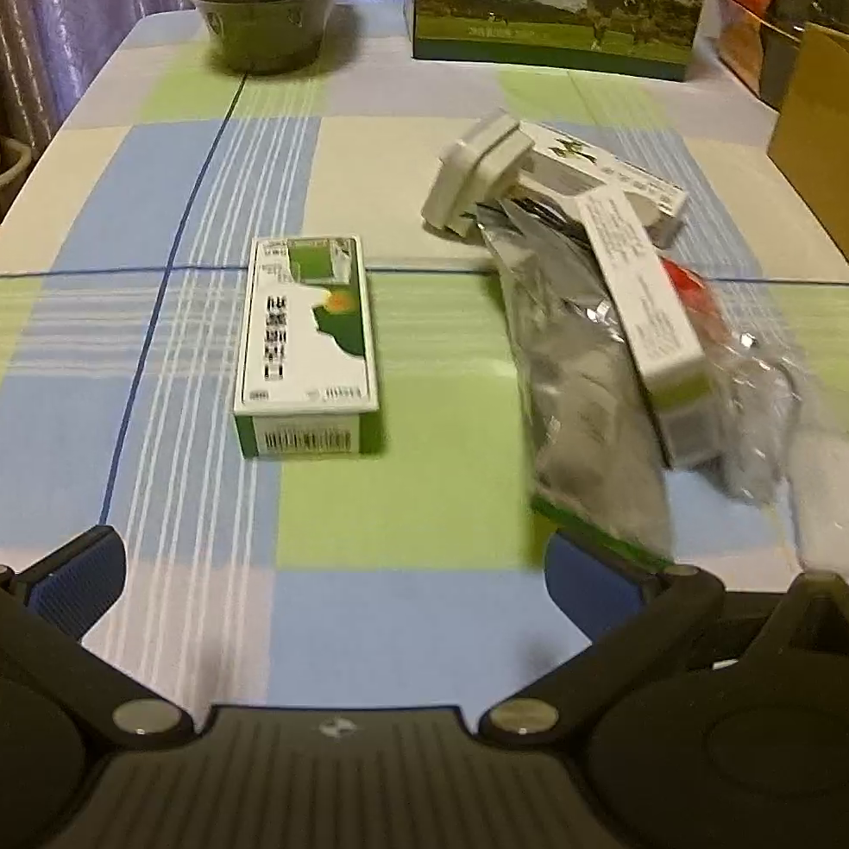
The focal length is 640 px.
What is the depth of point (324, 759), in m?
0.054
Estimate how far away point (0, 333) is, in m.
0.316
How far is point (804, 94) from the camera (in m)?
0.362
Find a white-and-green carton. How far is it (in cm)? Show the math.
Location: (307, 362)
Edges: (238, 348), (373, 343)
Size in pixels = sqrt((373 - 238)**2 + (348 - 343)**2) = 135 px
Real size ~ 5.6 cm
Depth = focal length * real size / size in pixels = 640 * 5.6 / 135 = 26.5 cm
